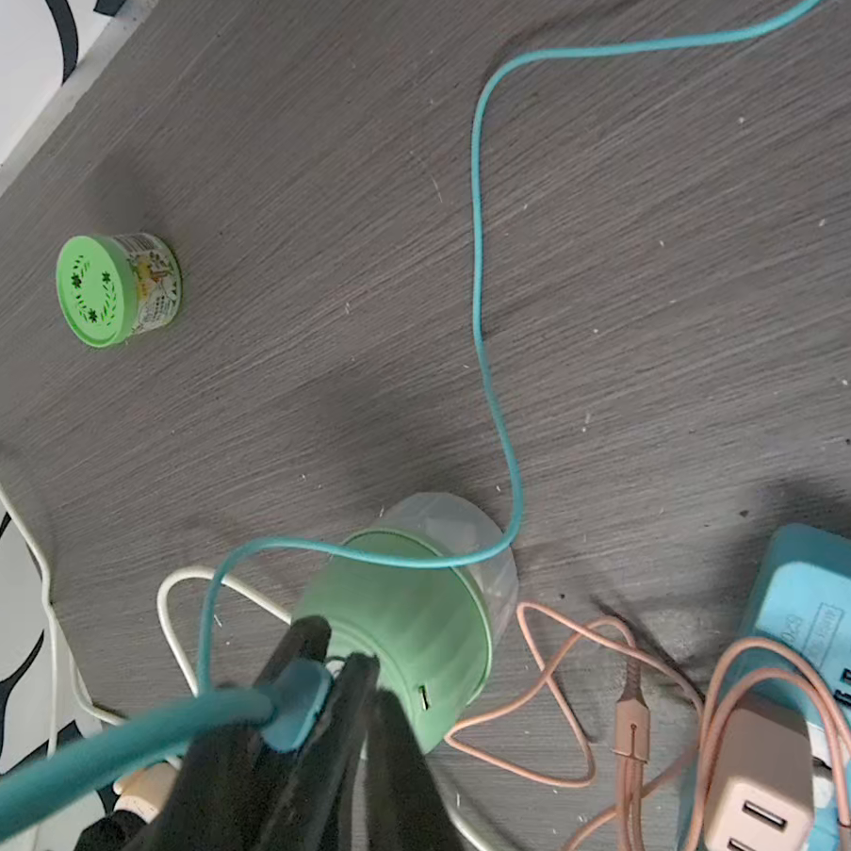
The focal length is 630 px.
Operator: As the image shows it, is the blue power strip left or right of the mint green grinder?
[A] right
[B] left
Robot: A
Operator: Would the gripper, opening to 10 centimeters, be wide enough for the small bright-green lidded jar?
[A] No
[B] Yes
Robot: B
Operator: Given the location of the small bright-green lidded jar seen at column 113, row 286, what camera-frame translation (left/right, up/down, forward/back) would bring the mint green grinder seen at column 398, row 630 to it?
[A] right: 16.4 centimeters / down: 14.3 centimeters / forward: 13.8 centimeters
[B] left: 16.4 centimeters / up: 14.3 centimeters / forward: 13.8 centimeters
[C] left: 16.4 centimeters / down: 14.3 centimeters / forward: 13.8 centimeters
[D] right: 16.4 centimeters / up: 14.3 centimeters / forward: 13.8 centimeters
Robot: B
